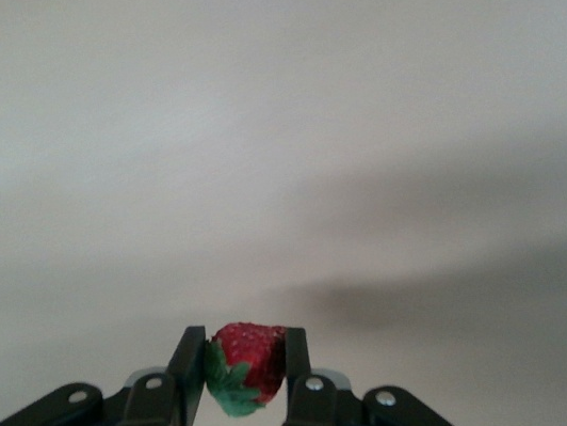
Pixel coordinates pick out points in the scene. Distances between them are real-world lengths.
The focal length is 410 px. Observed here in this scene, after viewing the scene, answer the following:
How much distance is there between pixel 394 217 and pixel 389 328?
61 mm

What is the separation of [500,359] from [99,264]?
0.760 ft

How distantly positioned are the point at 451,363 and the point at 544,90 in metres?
0.146

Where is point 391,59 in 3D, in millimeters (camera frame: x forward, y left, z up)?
(203, -54, 76)

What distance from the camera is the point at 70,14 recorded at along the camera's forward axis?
0.225 metres

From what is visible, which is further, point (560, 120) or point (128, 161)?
point (128, 161)

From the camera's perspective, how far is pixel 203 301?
24.0 centimetres

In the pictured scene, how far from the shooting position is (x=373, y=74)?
0.206 m

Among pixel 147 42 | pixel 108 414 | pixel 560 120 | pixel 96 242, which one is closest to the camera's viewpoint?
pixel 108 414

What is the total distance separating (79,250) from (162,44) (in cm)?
13.2

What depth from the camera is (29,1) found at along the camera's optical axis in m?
0.227

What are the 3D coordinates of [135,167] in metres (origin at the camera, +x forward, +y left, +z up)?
(0.234, 0.085, 0.026)

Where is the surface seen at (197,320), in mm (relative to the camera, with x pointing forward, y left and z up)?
(243, 51, -63)

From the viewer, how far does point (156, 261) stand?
24.1 cm

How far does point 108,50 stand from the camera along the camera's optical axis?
22.5cm

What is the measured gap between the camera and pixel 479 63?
198mm

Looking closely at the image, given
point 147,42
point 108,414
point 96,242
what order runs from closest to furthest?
1. point 108,414
2. point 147,42
3. point 96,242

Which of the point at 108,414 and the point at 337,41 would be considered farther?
the point at 337,41

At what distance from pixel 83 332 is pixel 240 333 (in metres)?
0.158

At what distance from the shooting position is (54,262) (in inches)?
9.94

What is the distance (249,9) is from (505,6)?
0.123m

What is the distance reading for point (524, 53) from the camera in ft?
0.637

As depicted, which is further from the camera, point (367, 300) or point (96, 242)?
point (96, 242)
